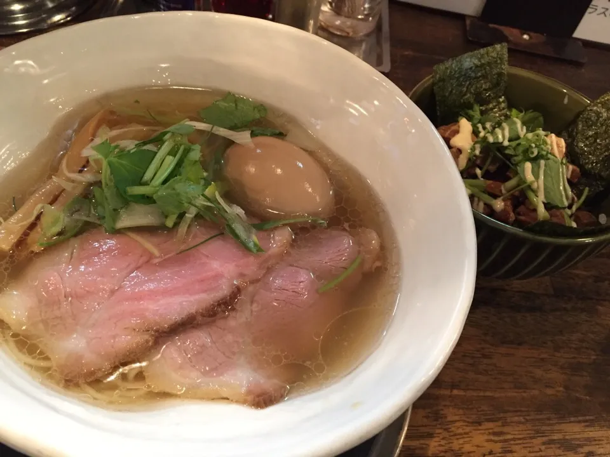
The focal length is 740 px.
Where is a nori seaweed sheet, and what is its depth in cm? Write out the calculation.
Position in the image: (471, 82)
Edge pixels: (436, 107), (508, 55)
Apparent size = sqrt((508 - 436)^2 + (107 - 55)^2) = 89 px
Real size ≈ 4.9 cm
Distance from the camera = focal length * real size / apparent size = 740 * 4.9 / 89 = 40.7 cm
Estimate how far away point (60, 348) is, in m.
0.33
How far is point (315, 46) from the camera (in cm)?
38.1
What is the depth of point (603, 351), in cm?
38.6
